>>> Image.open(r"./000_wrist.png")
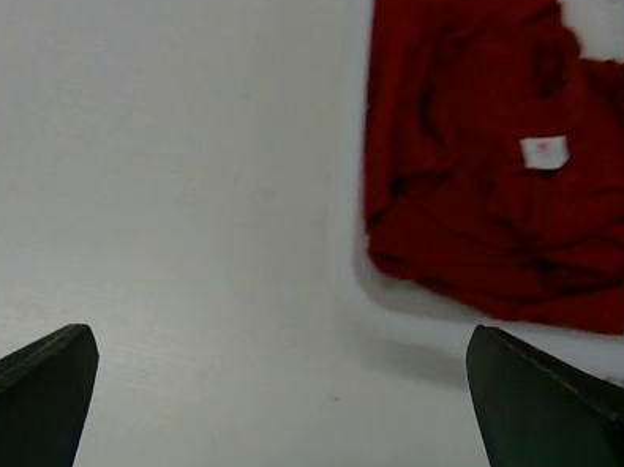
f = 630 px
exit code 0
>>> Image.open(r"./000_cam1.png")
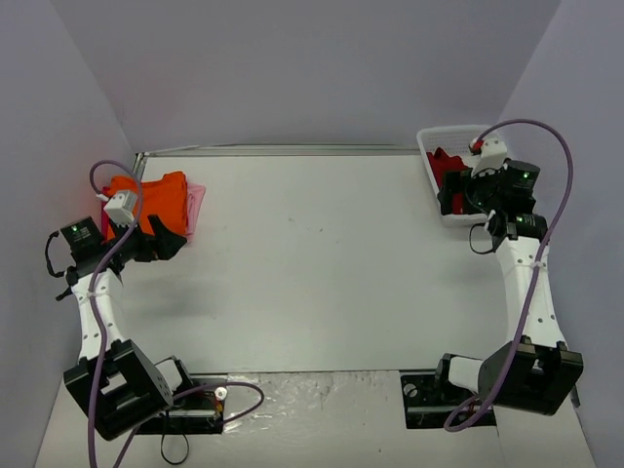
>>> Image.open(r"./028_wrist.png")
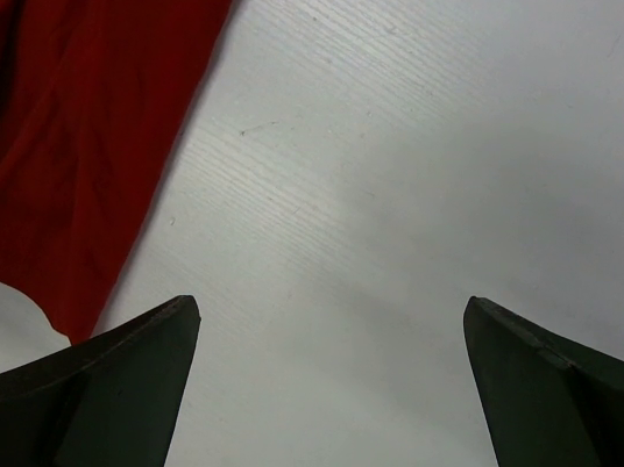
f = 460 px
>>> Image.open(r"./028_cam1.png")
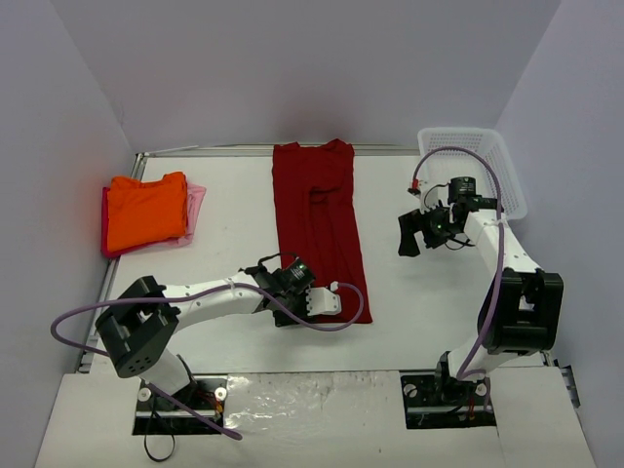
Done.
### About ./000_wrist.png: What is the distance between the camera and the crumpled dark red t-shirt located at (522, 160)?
The crumpled dark red t-shirt located at (522, 160) appears at a camera distance of 15.6 inches.

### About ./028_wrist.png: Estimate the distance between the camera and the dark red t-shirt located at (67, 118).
The depth of the dark red t-shirt located at (67, 118) is 10.3 inches.

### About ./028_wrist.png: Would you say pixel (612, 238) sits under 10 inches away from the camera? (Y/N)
Y

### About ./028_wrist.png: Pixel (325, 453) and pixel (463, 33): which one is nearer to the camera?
Between pixel (325, 453) and pixel (463, 33), the one more in the foreground is pixel (463, 33).

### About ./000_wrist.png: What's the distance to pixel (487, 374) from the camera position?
Judging by eye, pixel (487, 374) is 5.4 inches from the camera.

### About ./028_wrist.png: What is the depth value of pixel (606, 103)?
The distance from the camera to pixel (606, 103) comes out to 7.8 inches.

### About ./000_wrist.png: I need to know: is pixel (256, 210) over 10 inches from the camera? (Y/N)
Y

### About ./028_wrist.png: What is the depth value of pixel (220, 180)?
The image puts pixel (220, 180) at a depth of 9.9 inches.

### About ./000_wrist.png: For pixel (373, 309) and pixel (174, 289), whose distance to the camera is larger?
Comparing pixel (373, 309) with pixel (174, 289), the object at greater depth is pixel (174, 289).

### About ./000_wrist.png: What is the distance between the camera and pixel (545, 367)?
Pixel (545, 367) is at a depth of 4.4 inches.

